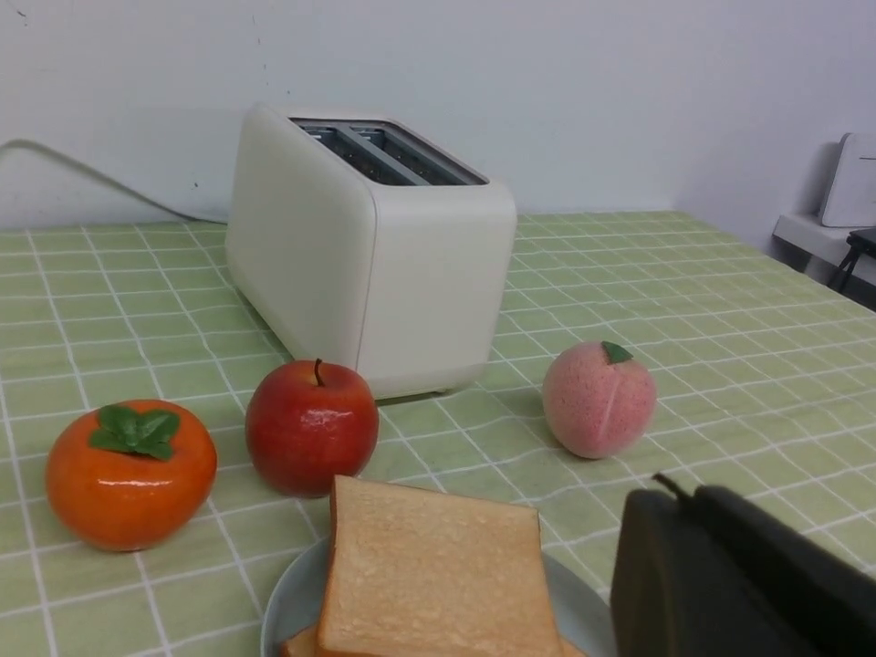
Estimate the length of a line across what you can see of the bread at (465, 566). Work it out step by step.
Real size ≈ 10.9 cm
Edge pixels: (329, 566), (543, 566)
Apparent size = 543 − 329 = 214 px
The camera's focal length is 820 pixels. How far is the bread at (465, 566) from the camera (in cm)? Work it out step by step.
Depth = focal length × real size / apparent size = 820 × 10.9 / 214 = 41.8 cm
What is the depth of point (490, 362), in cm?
67.3
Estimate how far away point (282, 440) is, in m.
0.450
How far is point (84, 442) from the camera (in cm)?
40.2
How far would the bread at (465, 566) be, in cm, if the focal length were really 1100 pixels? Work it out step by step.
Depth = focal length × real size / apparent size = 1100 × 10.9 / 214 = 56.0 cm
